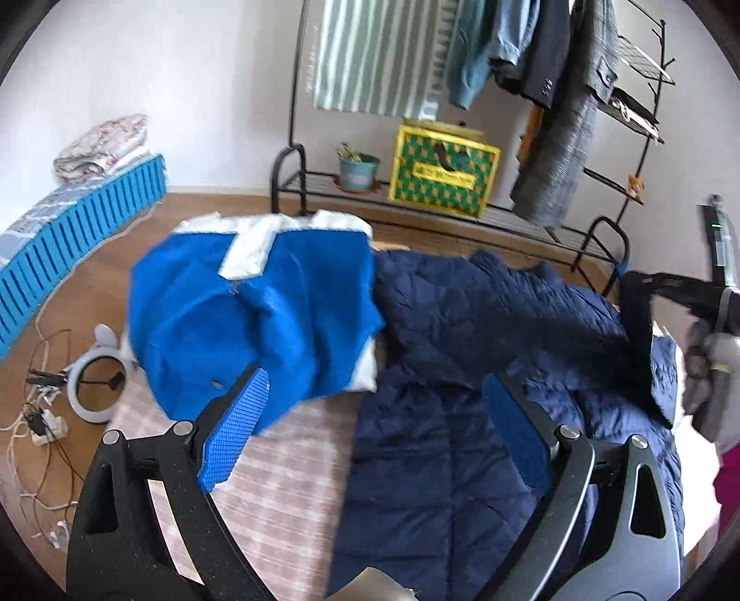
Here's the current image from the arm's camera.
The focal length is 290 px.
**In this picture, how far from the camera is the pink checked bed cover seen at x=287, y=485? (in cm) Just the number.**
22.9

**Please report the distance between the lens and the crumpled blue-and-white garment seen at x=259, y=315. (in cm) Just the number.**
27.1

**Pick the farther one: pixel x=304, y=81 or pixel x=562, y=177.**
pixel x=304, y=81

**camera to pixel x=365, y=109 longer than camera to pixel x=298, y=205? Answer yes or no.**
no

